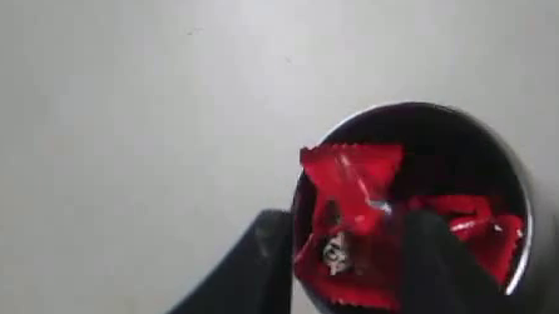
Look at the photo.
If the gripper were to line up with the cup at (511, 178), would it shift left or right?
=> right
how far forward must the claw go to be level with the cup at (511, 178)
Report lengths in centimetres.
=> 4.1
